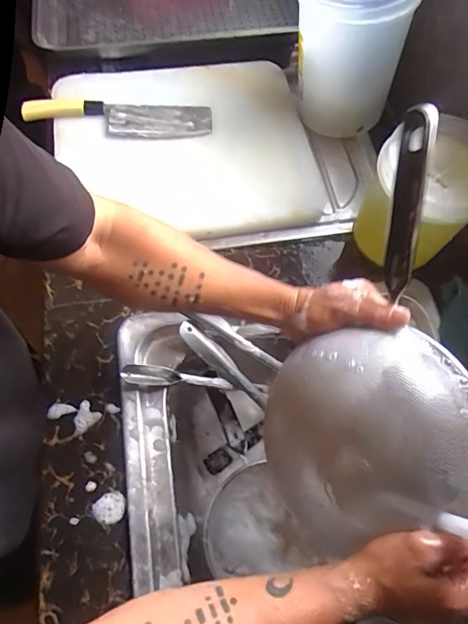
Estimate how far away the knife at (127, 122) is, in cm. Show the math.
Opposite edges: (21, 114), (212, 124)
Real size across the line of sight ≈ 30.1 cm
Apparent size = √((212 - 21)² + (124 - 114)²) = 191 px
Focal length ≈ 460 px
Distance from the camera = focal length × real size / apparent size = 460 × 30.1 / 191 = 72.5 cm
